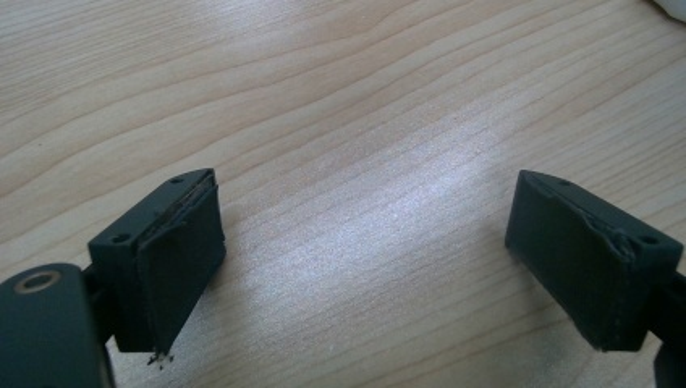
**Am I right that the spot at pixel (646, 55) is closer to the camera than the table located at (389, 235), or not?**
No

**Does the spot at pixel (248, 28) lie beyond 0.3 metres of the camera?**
No

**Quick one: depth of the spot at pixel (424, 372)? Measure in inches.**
3.7 inches

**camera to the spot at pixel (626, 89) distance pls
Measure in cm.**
13.2 centimetres

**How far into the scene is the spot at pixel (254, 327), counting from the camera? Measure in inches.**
3.8 inches

